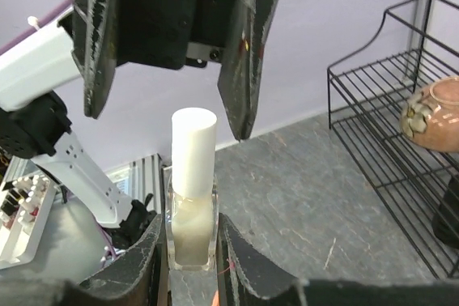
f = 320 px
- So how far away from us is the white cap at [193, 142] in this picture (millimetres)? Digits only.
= 106
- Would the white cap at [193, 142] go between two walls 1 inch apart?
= Yes.
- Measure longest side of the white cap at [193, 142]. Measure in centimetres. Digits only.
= 3.3
